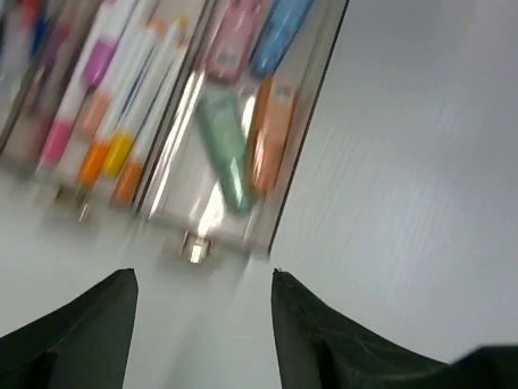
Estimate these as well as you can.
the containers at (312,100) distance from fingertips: 22.1 centimeters.
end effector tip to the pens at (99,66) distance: 20.6 centimeters.
